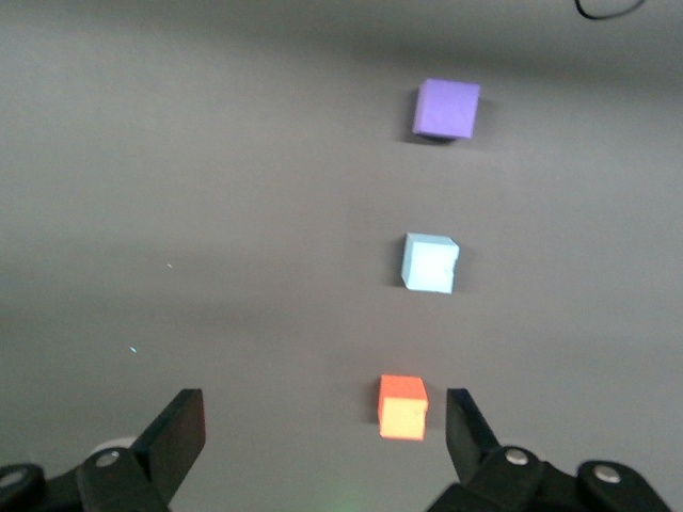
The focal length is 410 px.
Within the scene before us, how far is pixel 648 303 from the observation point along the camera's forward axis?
590 millimetres

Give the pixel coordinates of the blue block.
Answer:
(431, 262)

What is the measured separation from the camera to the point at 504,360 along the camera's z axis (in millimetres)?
614

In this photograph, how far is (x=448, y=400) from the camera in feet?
0.49

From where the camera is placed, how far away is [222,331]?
61.2 cm

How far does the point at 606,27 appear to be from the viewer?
511mm

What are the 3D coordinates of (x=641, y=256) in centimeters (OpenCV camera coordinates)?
(41.9, -0.1, 57.5)

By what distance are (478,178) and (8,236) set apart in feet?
2.19

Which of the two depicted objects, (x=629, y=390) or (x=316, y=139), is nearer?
(x=316, y=139)

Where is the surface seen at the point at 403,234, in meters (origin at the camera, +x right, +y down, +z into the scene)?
(0.083, -0.033, 0.575)

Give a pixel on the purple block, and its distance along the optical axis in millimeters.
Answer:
(447, 109), 481 millimeters

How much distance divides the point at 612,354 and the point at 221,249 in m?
0.59

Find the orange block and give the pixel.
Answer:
[402, 406]

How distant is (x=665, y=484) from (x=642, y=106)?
588 mm

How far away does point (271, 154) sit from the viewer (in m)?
0.55

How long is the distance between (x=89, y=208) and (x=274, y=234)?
0.864 ft

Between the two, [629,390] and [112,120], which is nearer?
[112,120]

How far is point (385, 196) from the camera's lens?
0.56 m

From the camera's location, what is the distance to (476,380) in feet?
2.04
